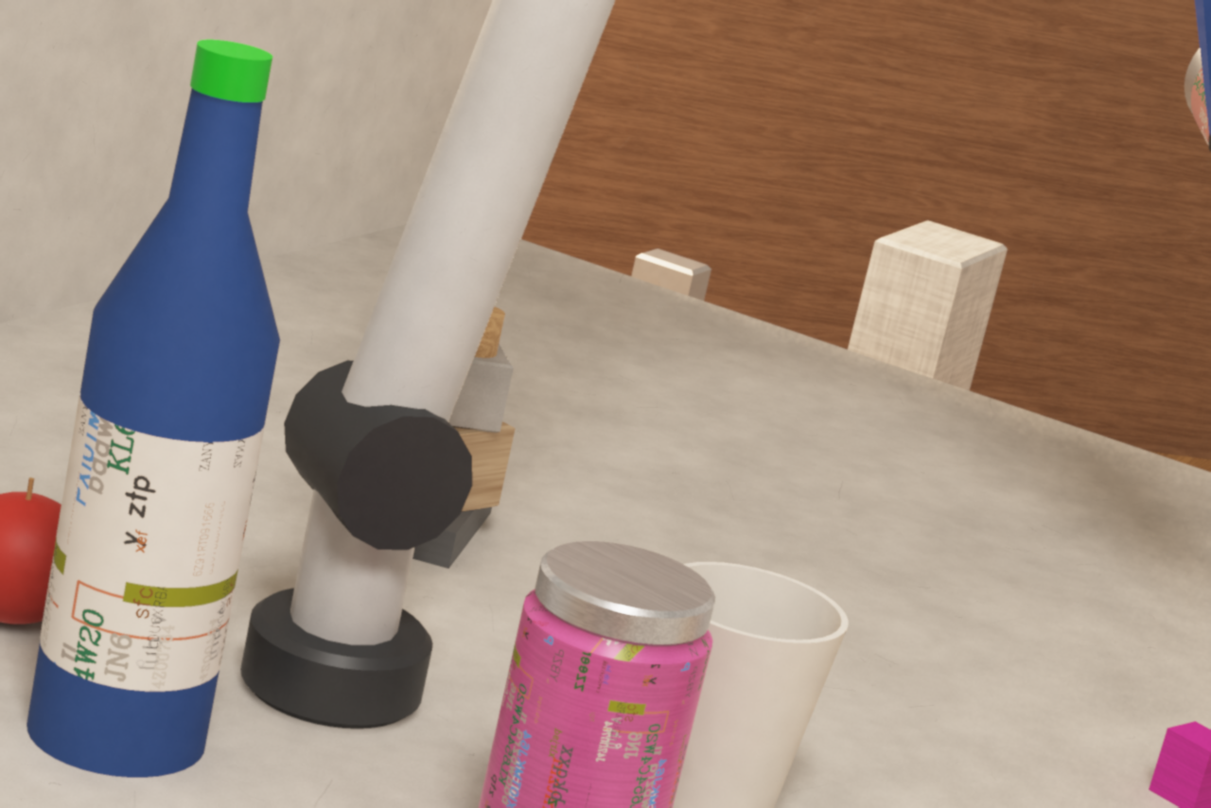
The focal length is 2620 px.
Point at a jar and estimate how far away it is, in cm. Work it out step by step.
Position in the image: (602, 681)
Opposite edges: (510, 666), (697, 708)
Span in pixels = √((697 − 510)² + (708 − 666)²) = 192 px
Physical span ≈ 7.5 cm
Distance = focal length × physical span ÷ span in pixels = 2620 × 7.5 ÷ 192 = 102.3 cm
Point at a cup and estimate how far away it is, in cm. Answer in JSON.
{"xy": [756, 685], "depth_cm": 111.5}
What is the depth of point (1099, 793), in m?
1.283
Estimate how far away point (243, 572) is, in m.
1.316
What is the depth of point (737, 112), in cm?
435.7
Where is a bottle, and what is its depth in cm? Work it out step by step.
Position in the image: (164, 457)
Opposite edges: (111, 774), (233, 42)
Span in pixels = √((233 − 111)² + (774 − 42)²) = 742 px
Physical span ≈ 30.5 cm
Distance = focal length × physical span ÷ span in pixels = 2620 × 30.5 ÷ 742 = 107.7 cm
